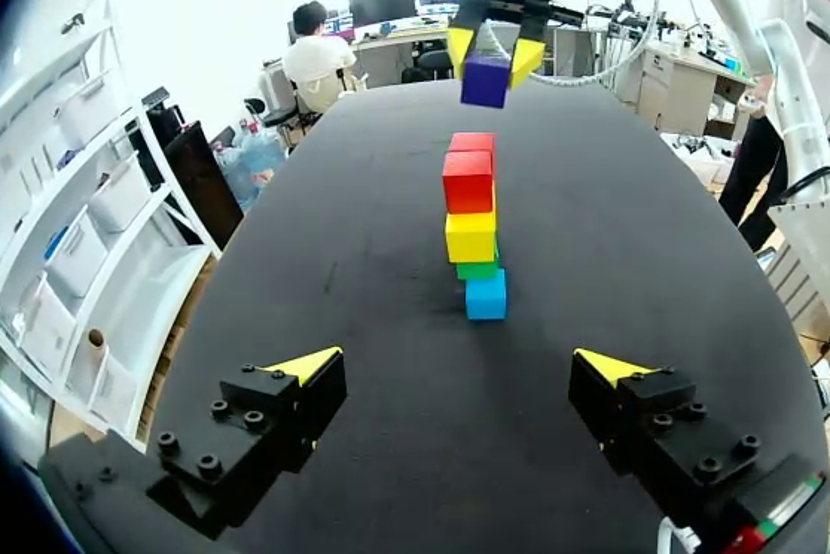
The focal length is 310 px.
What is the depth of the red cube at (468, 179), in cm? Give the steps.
Physical size ≈ 4.0 cm
Endpoints: (468, 152), (468, 213)
Size in the image = 213 − 152 = 61 px
Distance = focal length × physical size ÷ size in the image = 310 × 4.0 ÷ 61 = 20.3 cm
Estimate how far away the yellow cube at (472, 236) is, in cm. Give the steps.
Physical size ≈ 3.0 cm
Endpoints: (447, 238), (494, 235)
Size in the image = √((494 − 447)² + (238 − 235)²) = 47 px
Distance = focal length × physical size ÷ size in the image = 310 × 3.0 ÷ 47 = 19.8 cm
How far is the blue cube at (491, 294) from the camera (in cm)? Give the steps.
Physical size ≈ 3.0 cm
Endpoints: (466, 294), (506, 294)
Size in the image = 506 − 466 = 40 px
Distance = focal length × physical size ÷ size in the image = 310 × 3.0 ÷ 40 = 23.2 cm
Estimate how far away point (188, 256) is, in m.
1.257
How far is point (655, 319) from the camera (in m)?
0.227
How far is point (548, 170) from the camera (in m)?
0.399
